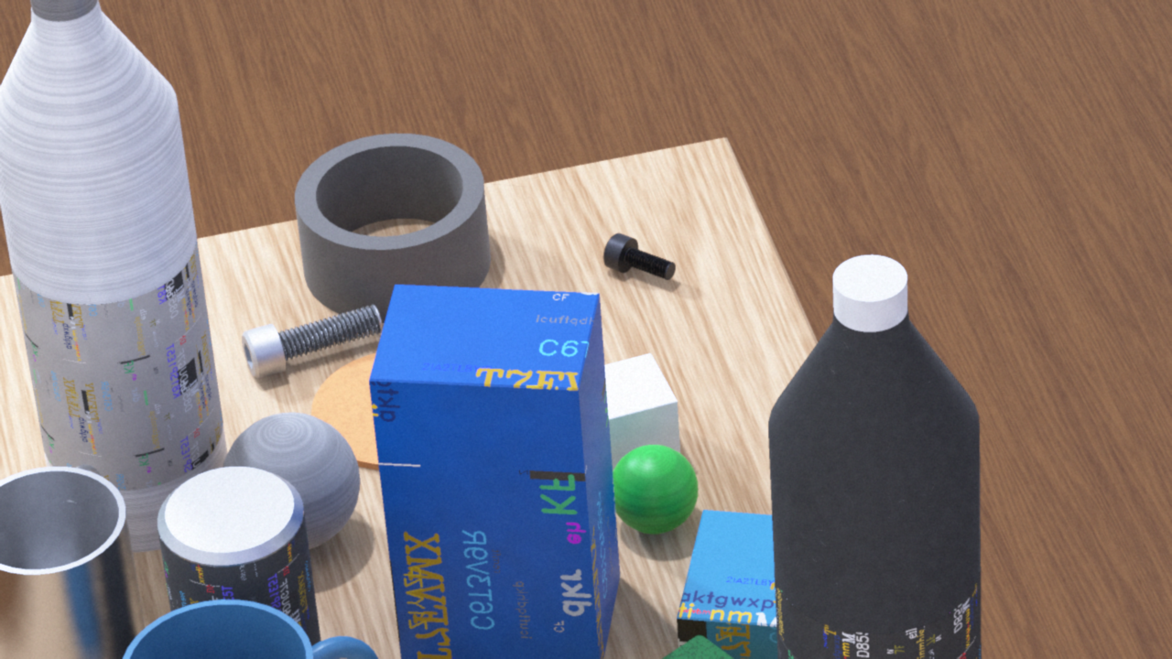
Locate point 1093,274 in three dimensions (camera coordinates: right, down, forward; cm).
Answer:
(37.9, -4.1, 343.4)

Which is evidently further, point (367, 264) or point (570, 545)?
point (367, 264)

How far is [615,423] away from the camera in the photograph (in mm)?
2225

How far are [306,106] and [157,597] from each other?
1487 mm

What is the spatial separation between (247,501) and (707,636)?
0.227 meters

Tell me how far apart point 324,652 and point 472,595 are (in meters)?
0.117

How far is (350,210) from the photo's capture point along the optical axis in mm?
2403

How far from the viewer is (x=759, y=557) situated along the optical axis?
2.153 meters

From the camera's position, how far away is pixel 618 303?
2353mm

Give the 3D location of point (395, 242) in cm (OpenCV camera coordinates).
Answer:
(-9.7, -4.4, 232.5)

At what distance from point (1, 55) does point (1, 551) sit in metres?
1.663

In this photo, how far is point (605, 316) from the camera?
234.5cm

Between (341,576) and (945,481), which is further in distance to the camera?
(341,576)

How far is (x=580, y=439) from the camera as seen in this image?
204.9cm

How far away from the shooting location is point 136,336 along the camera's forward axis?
214.5cm

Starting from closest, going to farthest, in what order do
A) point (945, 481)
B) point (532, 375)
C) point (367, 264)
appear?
1. point (945, 481)
2. point (532, 375)
3. point (367, 264)

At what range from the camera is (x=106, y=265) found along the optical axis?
6.939 feet
